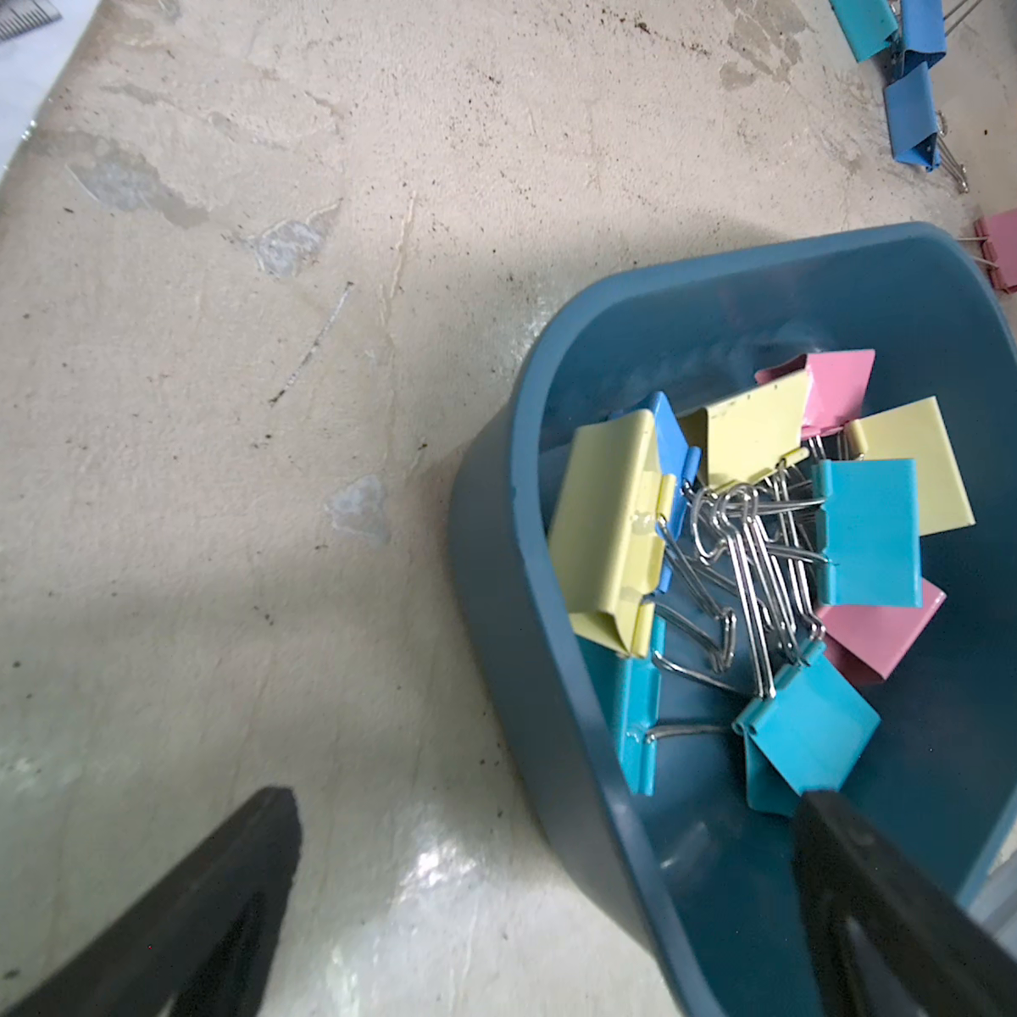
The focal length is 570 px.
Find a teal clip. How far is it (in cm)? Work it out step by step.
Position in the image: (808, 732)
Edges: (747, 789), (854, 689)
Size in pixels = √((854 - 747)² + (789 - 689)²) = 146 px
True size ≈ 5.1 cm
Distance from the camera = focal length · true size / size in pixels = 570 · 5.1 / 146 = 19.9 cm
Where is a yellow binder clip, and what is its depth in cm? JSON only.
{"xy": [615, 496], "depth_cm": 14.2}
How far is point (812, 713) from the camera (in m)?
0.188
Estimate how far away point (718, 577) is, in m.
0.196
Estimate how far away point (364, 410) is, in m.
0.149
